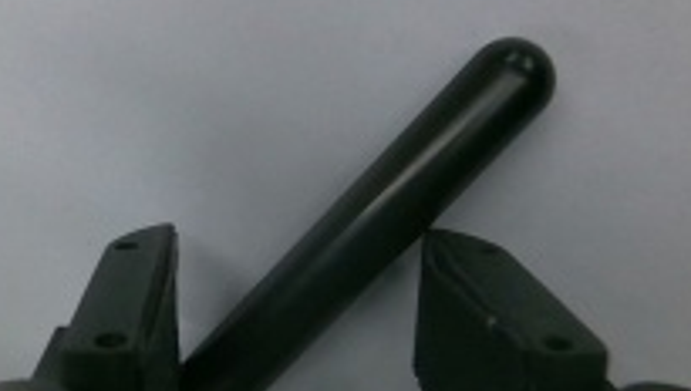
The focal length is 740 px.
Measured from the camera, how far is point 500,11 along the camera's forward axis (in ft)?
0.357

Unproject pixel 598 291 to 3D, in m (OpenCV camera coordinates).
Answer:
(0.036, 0.014, 0.111)

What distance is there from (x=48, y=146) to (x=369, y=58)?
0.170 feet

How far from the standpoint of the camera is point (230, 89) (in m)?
0.111

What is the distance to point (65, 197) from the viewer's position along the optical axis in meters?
0.113

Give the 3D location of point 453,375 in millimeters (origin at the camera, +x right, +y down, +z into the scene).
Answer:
(11, 20, 81)

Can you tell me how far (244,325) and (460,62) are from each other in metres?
0.049

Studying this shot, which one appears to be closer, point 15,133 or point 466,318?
point 466,318

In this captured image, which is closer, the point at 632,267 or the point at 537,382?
the point at 537,382

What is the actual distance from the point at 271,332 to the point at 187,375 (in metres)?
0.014

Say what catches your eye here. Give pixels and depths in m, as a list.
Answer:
- handle [365,234]: 0.103 m

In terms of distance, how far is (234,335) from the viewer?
10.5 centimetres

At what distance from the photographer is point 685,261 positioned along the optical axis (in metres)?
0.110

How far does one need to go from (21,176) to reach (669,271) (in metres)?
0.098

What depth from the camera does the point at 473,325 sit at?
77mm

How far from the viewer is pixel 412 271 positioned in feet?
0.366

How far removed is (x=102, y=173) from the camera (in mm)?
112
